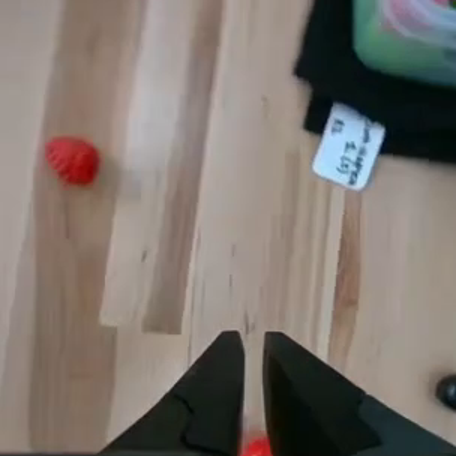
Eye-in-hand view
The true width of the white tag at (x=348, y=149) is 4 centimetres.
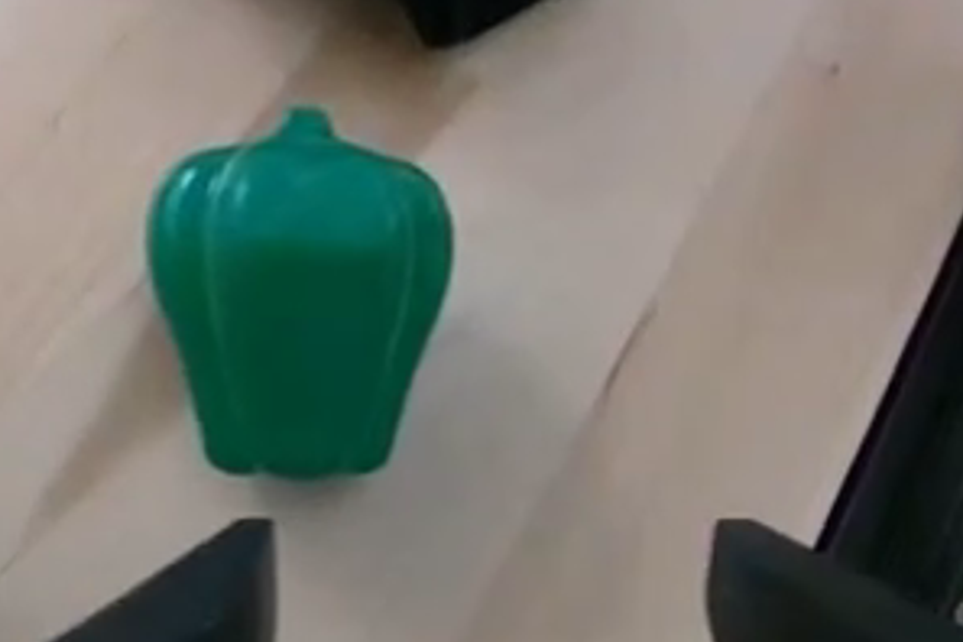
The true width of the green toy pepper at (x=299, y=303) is 4 centimetres.
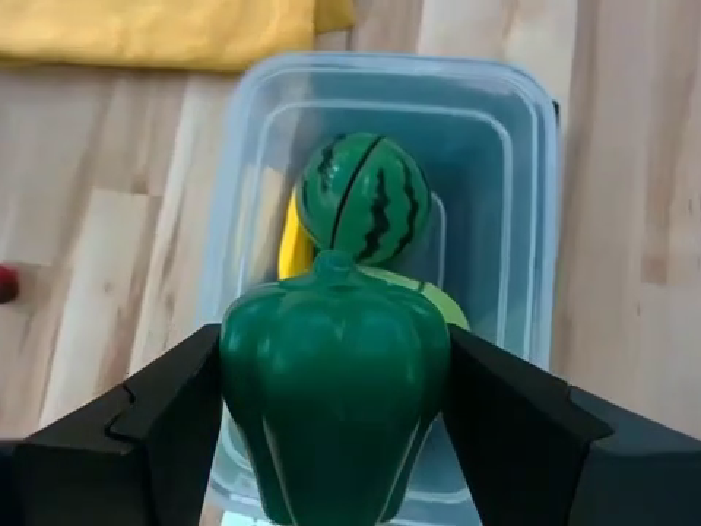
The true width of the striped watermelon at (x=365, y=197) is 6 centimetres.
